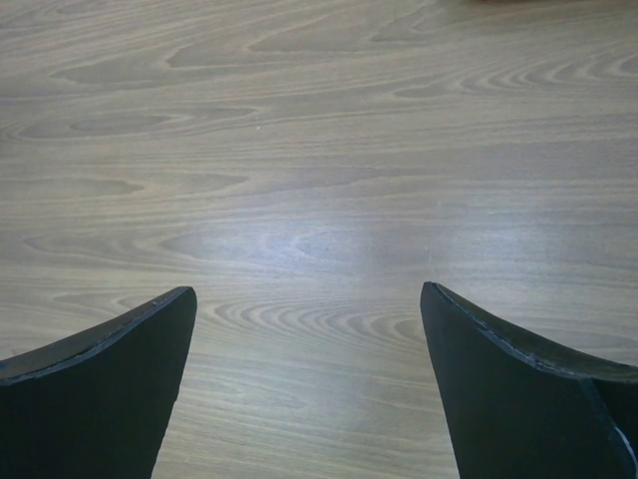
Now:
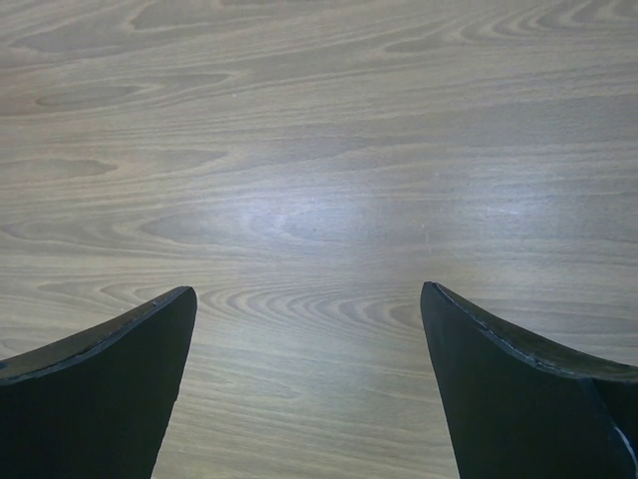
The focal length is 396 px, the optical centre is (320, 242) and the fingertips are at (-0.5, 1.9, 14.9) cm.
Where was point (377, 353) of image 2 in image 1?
[382, 365]
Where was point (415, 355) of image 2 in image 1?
[417, 367]
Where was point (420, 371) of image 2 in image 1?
[422, 382]
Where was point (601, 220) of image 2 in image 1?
[584, 246]
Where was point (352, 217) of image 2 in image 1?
[362, 238]
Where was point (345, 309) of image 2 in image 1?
[353, 323]
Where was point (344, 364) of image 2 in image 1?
[351, 375]
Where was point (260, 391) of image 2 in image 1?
[269, 401]
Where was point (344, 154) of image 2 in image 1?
[356, 182]
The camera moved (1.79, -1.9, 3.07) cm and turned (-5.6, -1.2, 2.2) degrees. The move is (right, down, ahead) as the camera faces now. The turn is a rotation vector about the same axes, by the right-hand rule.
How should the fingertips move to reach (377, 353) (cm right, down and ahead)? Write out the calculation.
Match in image 1: (382, 365)
Lens distortion: small
Corrected for the turn = (382, 365) rotated by (5.6, 1.2, -2.2) degrees = (393, 322)
Disparity in y = 322 - 353 = -31 px
Pixels from centre = 322 - 242 = 80 px
Depth = (focal length * move down - pixels from centre * move ahead) / disparity = (396 * (-1.9) - 80 * 3.07) / (-31) = (-752.4 - 245.6) / (-31) = -998 / (-31) = 32.2 cm
Right of the camera = (x - centre x) * depth / focal length = (377 - 320) * 32.2 / 396 = 4.6 cm
Down from the camera = (y - centre y) * depth / focal length = (353 - 242) * 32.2 / 396 = 9.0 cm
Offset = (right, down, depth) - fingertips = (4.6, 9.0, 32.2) - (-0.5, 1.9, 14.9) = (5.1, 7.1, 17.3) cm
If I closed now, would that point be between the fingertips? no
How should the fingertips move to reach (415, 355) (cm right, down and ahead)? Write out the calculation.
Match in image 1: (417, 367)
Lens distortion: small
Corrected for the turn = (417, 367) rotated by (5.6, 1.2, -2.2) degrees = (427, 322)
Disparity in y = 322 - 355 = -33 px
Pixels from centre = 322 - 242 = 80 px
Depth = (focal length * move down - pixels from centre * move ahead) / disparity = (396 * (-1.9) - 80 * 3.07) / (-33) = (-752.4 - 245.6) / (-33) = -998 / (-33) = 30.2 cm
Right of the camera = (x - centre x) * depth / focal length = (415 - 320) * 30.2 / 396 = 7.2 cm
Down from the camera = (y - centre y) * depth / focal length = (355 - 242) * 30.2 / 396 = 8.6 cm
Offset = (right, down, depth) - fingertips = (7.2, 8.6, 30.2) - (-0.5, 1.9, 14.9) = (7.7, 6.7, 15.3) cm
If I closed now, would that point be between the fingertips? no
